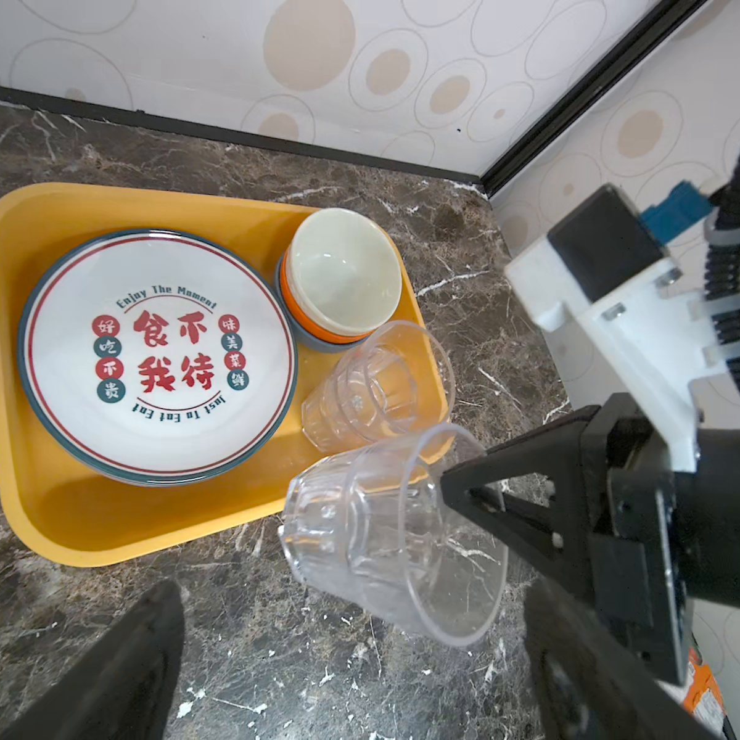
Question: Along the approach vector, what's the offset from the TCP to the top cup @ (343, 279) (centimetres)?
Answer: about 36.7 centimetres

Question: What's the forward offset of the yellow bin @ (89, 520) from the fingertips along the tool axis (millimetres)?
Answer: about 160 millimetres

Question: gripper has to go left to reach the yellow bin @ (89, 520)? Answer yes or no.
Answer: yes

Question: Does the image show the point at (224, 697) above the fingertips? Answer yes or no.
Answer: no

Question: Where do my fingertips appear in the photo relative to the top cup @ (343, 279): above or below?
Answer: below

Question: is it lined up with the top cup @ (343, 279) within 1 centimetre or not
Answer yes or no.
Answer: no

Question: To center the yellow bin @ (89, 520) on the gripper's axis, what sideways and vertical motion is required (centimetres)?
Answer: 18.5 centimetres to the left, 13.3 centimetres down

